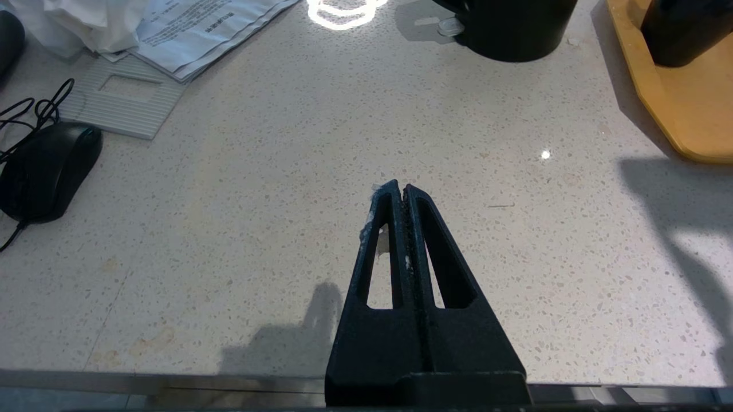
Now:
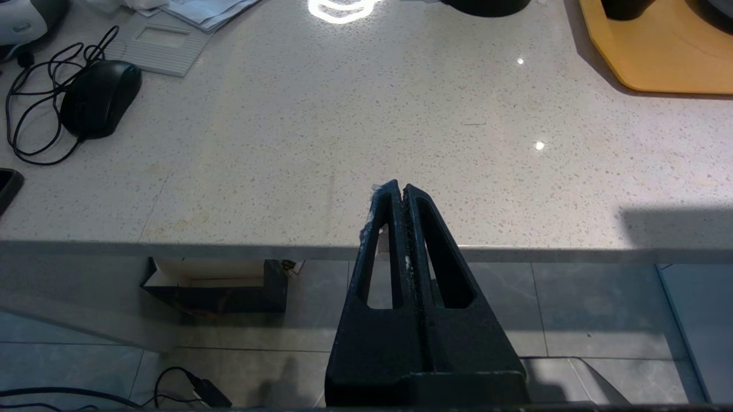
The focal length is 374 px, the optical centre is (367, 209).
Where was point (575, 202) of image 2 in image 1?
[629, 317]
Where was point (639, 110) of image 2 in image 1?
[700, 185]
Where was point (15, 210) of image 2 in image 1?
out of view
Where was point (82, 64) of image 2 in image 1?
[32, 123]
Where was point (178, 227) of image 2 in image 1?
[135, 349]
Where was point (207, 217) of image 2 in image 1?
[171, 335]
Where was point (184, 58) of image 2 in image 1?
[153, 116]
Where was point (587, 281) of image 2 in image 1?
hidden
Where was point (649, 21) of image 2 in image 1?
[702, 67]
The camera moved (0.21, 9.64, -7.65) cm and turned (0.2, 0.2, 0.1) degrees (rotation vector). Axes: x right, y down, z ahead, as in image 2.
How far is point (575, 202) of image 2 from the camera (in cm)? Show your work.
Match in image 1: (629, 317)
Lens distortion: small
Without the rotation = (629, 317) rotated by (-0.2, -0.2, -0.1) degrees = (628, 318)
Disparity in y = 318 - 202 = 116 px
Pixels from centre = 318 - 209 = 109 px
Depth = (focal length × move down - pixels from centre × move ahead) / disparity = (374 × 9.64 - 109 × (-7.65)) / 116 = (3605.36 - (-833.85)) / 116 = 4439.21 / 116 = 38.3 cm
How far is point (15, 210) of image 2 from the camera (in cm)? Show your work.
Match in image 1: out of view, so can't triangulate
Estimated depth ≈ 38.3 cm
